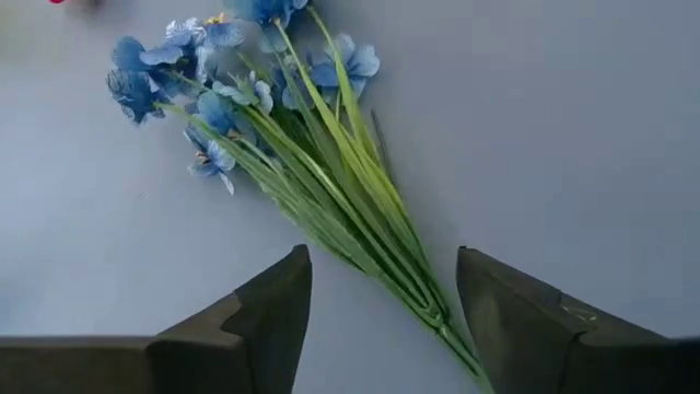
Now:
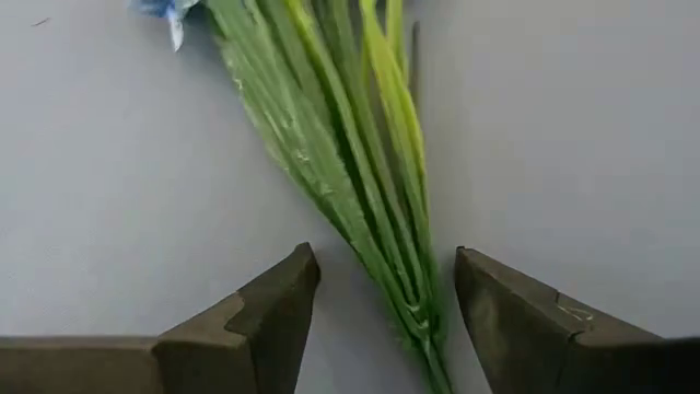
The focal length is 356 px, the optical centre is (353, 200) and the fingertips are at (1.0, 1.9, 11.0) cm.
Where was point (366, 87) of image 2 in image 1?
[351, 181]
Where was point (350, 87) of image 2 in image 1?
[340, 185]
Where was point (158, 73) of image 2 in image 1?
[221, 211]
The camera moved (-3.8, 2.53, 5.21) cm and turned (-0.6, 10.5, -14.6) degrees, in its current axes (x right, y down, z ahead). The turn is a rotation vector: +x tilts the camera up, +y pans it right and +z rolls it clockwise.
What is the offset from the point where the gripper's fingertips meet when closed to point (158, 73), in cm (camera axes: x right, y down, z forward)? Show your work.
Match in image 1: (221, 211)
Lens distortion: small
Corrected for the turn = (221, 211) rotated by (0.6, -10.5, 14.6) degrees = (143, 163)
Parallax in y = 163 - 73 = 90 px
Pixels from centre = 163 - 200 = -37 px
Depth = (focal length * move down - pixels from centre * move ahead) / parallax = (356 * 2.53 - (-37) * 5.21) / 90 = (900.68 - (-192.77)) / 90 = 1093.45 / 90 = 12.1 cm
Right of the camera = (x - centre x) * depth / focal length = (158 - 353) * 12.1 / 356 = -6.6 cm
Down from the camera = (y - centre y) * depth / focal length = (73 - 200) * 12.1 / 356 = -4.3 cm
Offset = (right, down, depth) - fingertips = (-6.6, -4.3, 12.1) - (1.0, 1.9, 11.0) = (-7.6, -6.2, 1.1) cm
Would closing now pinch that exact spot? no
